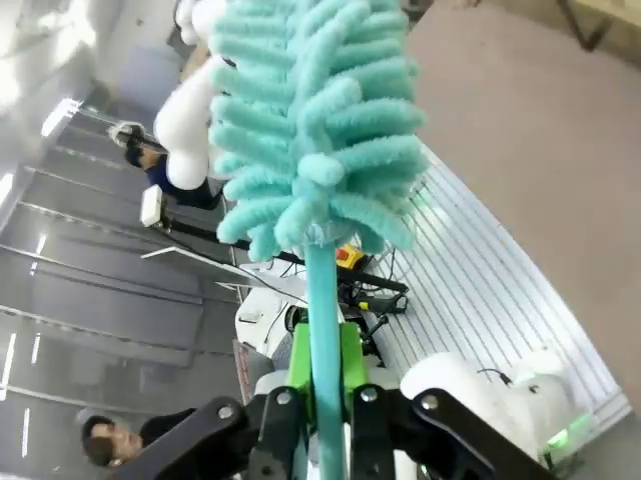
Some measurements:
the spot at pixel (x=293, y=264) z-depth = 1.22 meters
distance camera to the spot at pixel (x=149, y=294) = 3.47 meters
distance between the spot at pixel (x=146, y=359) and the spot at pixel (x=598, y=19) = 3.81 meters
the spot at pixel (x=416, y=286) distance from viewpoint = 0.96 meters
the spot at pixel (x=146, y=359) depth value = 3.10 meters
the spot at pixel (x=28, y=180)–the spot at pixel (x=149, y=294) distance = 2.02 meters
